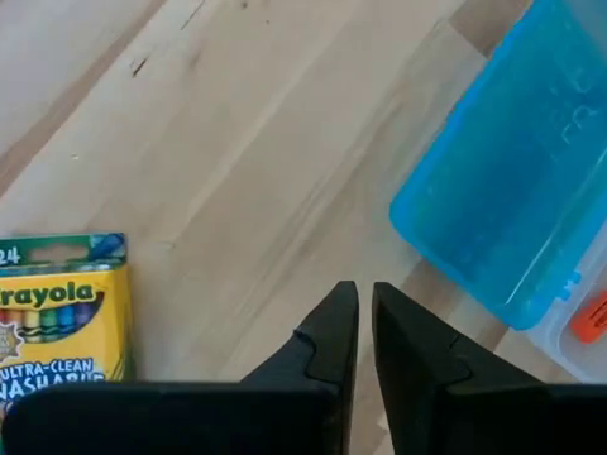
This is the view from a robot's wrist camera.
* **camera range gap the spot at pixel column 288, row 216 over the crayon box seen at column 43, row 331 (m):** 0.05
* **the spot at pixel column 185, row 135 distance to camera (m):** 0.25
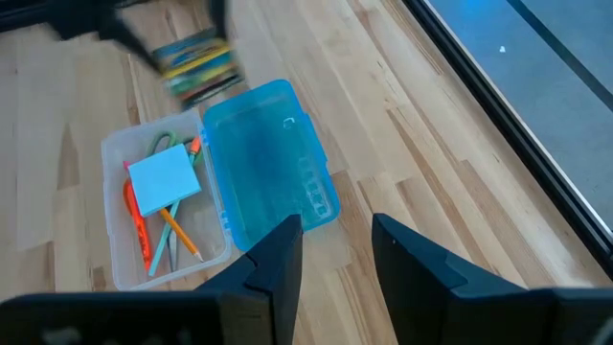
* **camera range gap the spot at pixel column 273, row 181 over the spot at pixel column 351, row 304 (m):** 0.07
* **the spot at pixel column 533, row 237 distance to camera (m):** 0.40
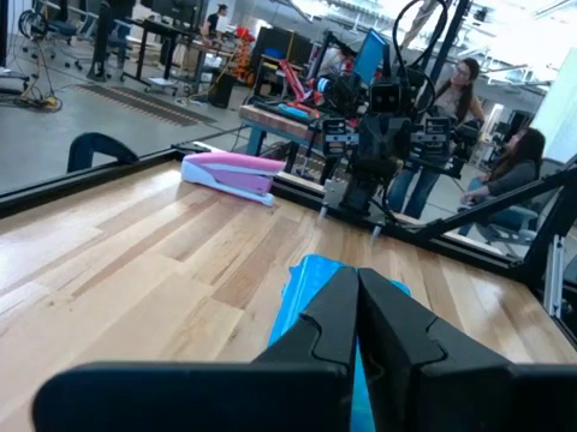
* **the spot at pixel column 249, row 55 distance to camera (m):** 4.10
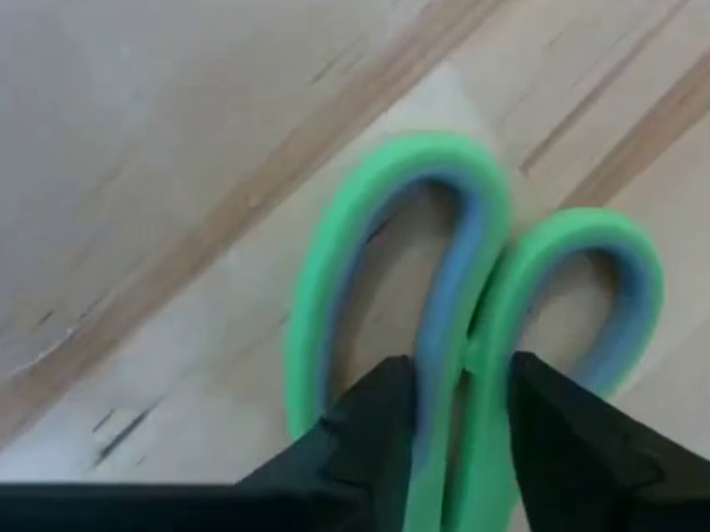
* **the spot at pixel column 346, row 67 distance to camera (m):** 0.08
